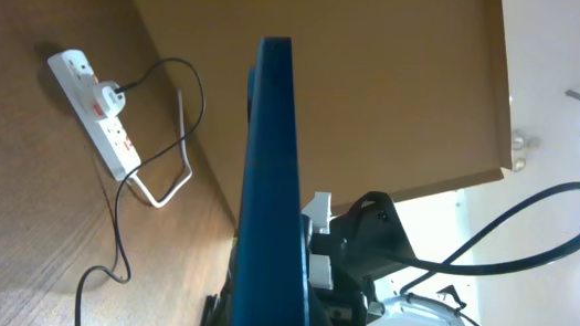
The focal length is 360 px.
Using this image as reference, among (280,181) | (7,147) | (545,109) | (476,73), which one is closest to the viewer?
(280,181)

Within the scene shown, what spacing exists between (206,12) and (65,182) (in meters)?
0.545

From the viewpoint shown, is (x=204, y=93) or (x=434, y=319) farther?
(x=204, y=93)

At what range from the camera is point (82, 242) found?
17.94 inches

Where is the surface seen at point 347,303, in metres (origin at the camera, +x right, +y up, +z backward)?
(0.039, -0.095, -0.243)

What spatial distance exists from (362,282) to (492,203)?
3.086 m

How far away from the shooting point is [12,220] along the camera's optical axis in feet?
1.205

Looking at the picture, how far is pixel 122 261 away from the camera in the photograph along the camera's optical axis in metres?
0.521

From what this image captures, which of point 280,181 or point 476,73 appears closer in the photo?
point 280,181

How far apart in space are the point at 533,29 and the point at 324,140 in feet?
7.419

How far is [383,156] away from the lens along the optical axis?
961mm

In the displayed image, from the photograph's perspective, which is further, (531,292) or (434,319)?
(531,292)

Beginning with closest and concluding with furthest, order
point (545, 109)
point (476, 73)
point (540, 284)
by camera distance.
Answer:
point (476, 73) → point (545, 109) → point (540, 284)

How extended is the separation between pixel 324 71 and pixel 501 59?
40.8cm

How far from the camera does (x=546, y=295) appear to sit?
3249 millimetres

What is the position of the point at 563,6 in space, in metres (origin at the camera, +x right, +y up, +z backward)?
(1.761, 1.009, -2.338)

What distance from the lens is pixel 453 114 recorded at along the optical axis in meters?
0.906

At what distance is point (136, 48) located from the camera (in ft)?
2.508

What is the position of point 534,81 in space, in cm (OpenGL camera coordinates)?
(170.9, 57.2, -254.1)

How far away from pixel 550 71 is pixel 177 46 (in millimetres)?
2666

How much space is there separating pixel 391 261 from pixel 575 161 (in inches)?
126.74

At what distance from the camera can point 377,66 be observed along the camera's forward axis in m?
0.862

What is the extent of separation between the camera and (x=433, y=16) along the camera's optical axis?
81.1 centimetres
